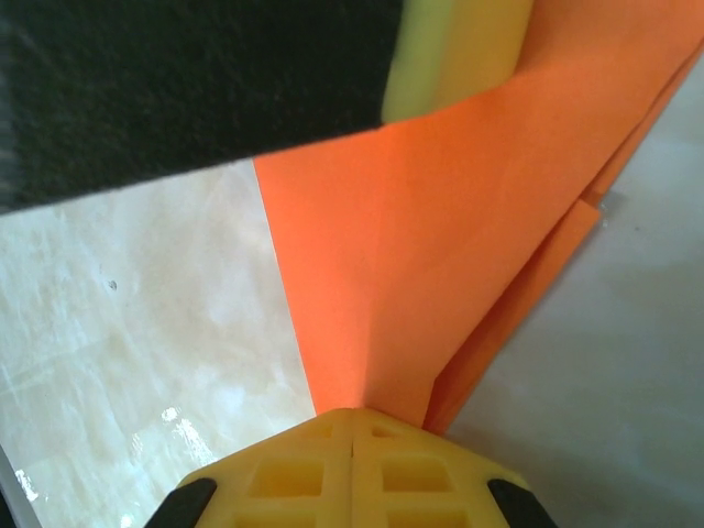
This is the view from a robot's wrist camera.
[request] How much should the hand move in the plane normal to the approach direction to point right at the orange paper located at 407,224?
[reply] right: 1.0 cm, then up: 4.3 cm
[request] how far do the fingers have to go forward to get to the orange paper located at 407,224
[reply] about 1.1 cm
